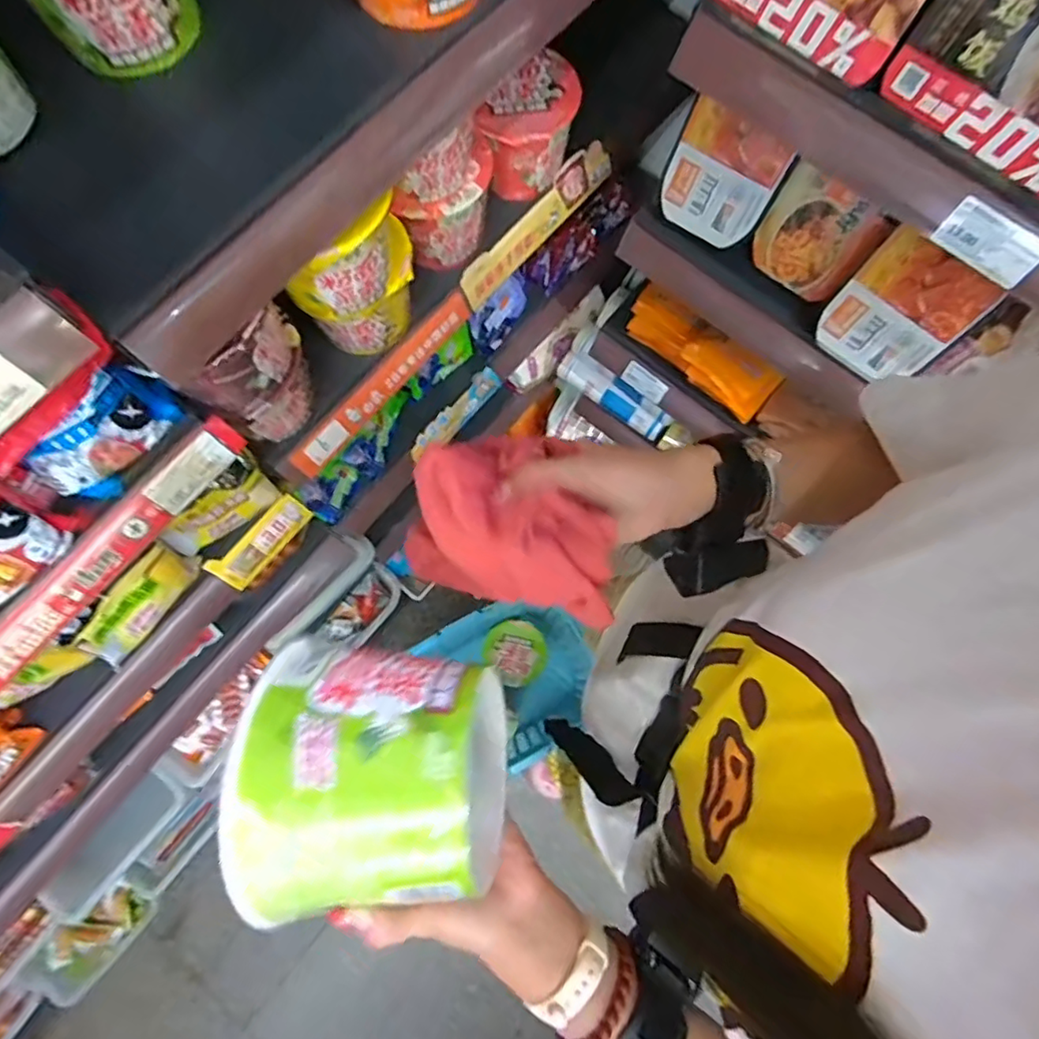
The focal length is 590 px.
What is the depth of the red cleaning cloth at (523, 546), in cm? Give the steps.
Edges: (407, 533), (618, 533)
Actual span ≈ 11.8 cm
Apparent span = 618 − 407 = 211 px
Depth = focal length × actual span ÷ apparent span = 590 × 11.8 ÷ 211 = 33.0 cm
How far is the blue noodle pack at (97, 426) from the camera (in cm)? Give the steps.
Edges: (159, 378), (55, 492)
Actual span ≈ 13.0 cm
Apparent span = √((159 − 55)² + (492 − 378)²) = 154 px
Depth = focal length × actual span ÷ apparent span = 590 × 13.0 ÷ 154 = 49.8 cm
